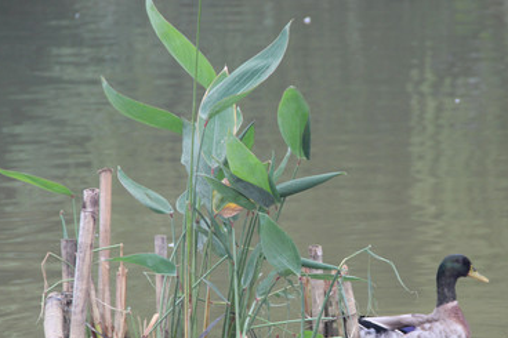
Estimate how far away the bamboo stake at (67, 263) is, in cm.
1326.6
